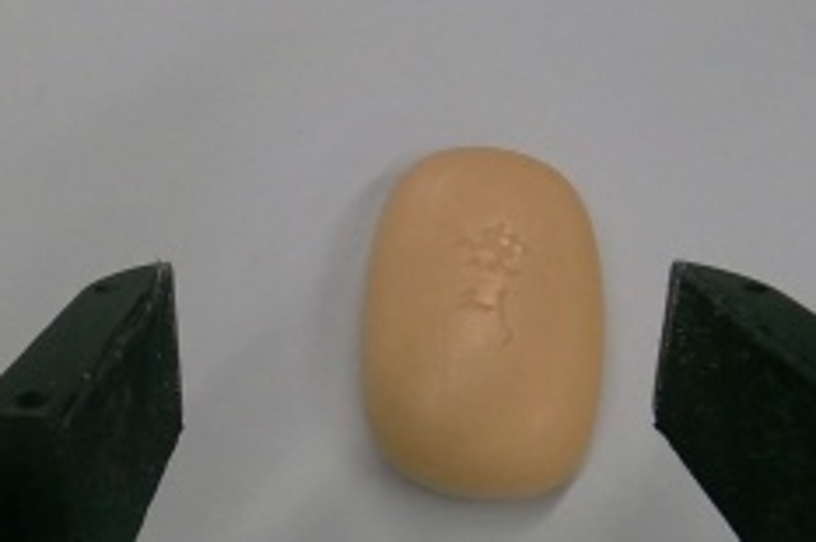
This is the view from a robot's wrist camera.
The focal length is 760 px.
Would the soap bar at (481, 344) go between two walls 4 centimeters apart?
No
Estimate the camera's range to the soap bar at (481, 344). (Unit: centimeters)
17.0
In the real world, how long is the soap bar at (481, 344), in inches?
3.4
